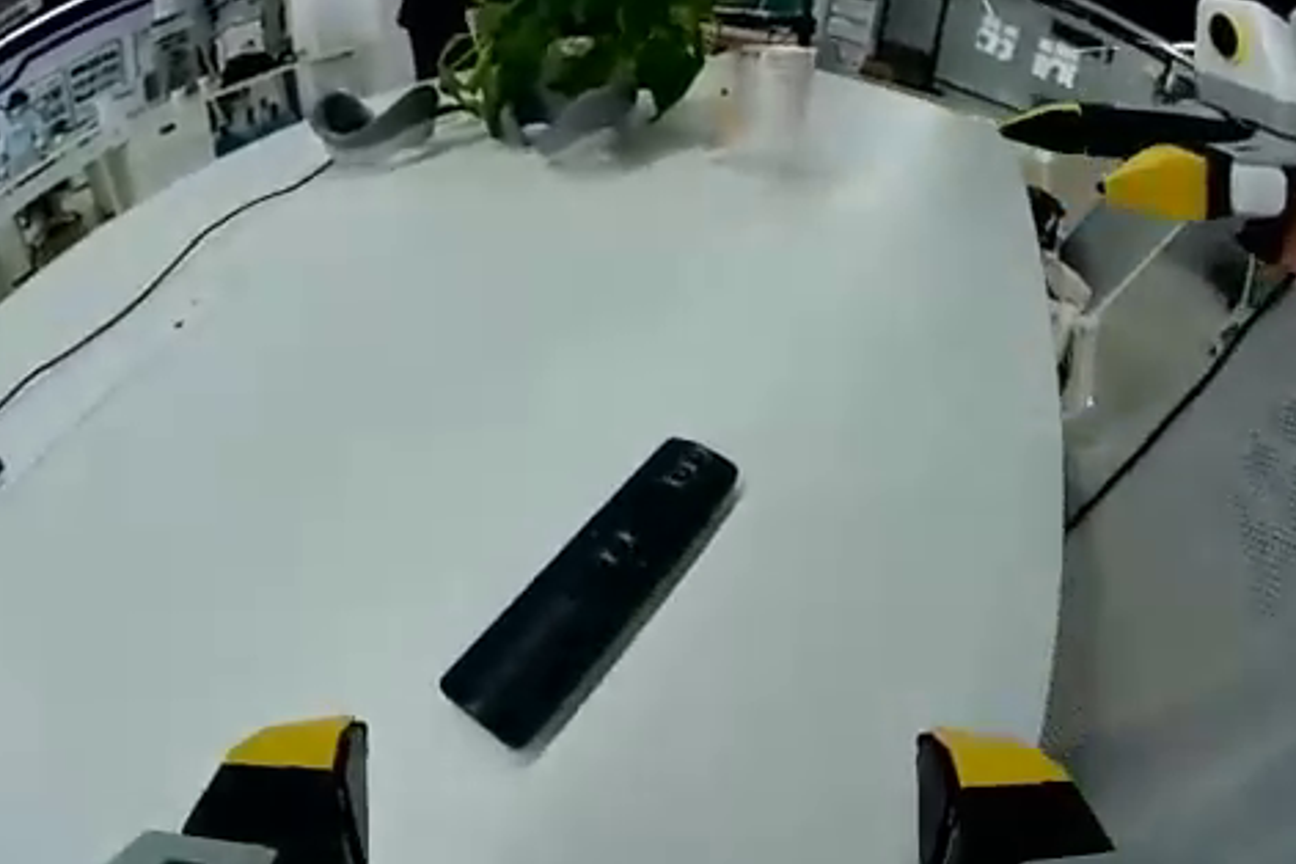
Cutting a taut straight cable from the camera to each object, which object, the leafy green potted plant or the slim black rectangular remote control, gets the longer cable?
the leafy green potted plant
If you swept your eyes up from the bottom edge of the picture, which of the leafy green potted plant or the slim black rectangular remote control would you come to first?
the slim black rectangular remote control
